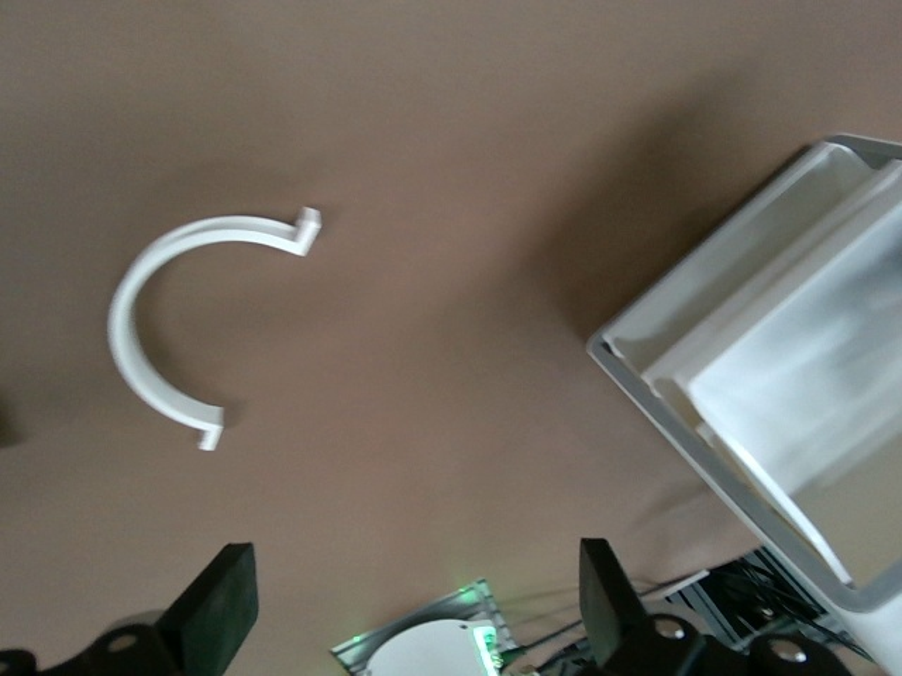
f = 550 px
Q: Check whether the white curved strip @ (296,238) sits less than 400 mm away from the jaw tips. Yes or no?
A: yes
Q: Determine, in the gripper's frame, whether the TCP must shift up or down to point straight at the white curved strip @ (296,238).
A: up
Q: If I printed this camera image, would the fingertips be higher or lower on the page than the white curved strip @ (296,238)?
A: lower
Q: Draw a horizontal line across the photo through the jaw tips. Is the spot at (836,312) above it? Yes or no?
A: yes
